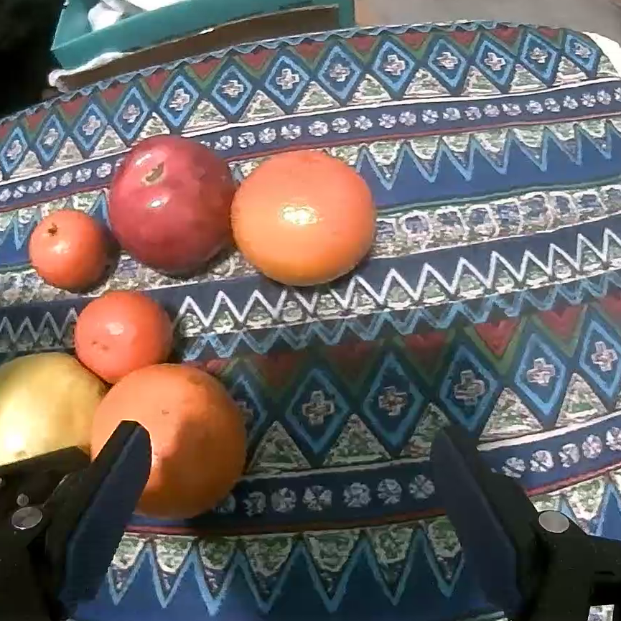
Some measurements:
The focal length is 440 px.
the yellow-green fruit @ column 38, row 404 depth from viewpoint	6.2 inches.
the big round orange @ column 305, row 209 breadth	2.5 inches.
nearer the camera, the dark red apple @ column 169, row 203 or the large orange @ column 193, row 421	The large orange.
